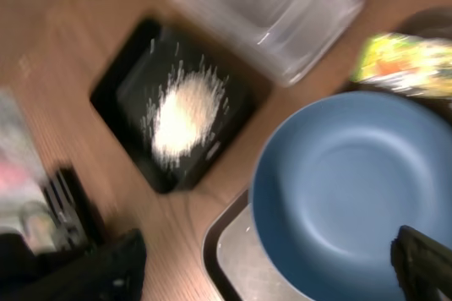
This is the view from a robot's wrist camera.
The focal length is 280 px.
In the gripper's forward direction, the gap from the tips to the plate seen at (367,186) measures 179 mm.
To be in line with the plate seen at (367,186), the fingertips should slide 109 mm right.
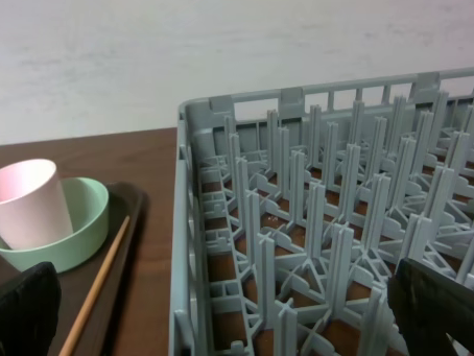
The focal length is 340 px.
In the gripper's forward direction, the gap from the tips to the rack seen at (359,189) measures 252 mm.
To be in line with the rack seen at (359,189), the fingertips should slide 150 mm right.
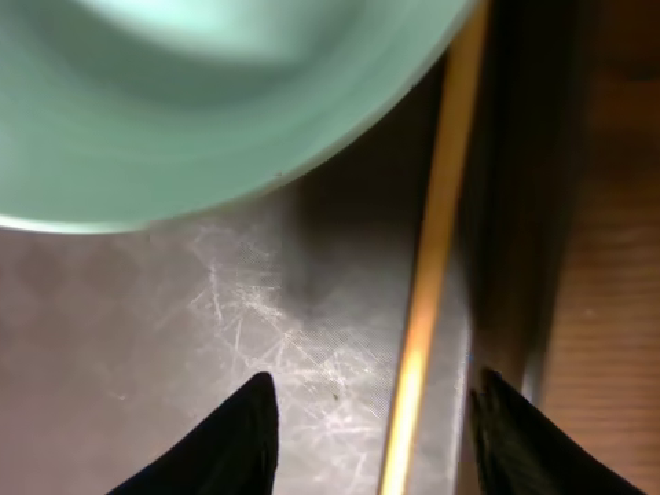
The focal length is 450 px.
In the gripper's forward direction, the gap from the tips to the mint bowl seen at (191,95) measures 34 mm.
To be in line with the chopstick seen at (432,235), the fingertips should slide 16 mm right.
